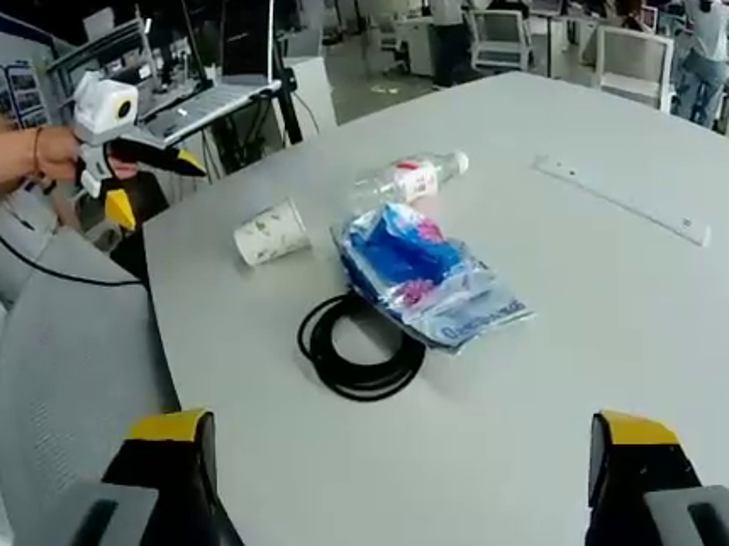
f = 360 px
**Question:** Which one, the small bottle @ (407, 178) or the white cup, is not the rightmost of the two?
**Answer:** The white cup

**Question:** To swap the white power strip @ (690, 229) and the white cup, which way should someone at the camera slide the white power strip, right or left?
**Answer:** Left

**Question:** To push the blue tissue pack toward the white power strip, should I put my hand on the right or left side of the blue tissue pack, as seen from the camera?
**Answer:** Left

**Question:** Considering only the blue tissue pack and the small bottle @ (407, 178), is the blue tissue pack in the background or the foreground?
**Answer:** The foreground

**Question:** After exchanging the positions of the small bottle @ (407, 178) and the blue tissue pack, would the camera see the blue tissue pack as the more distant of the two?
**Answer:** Yes

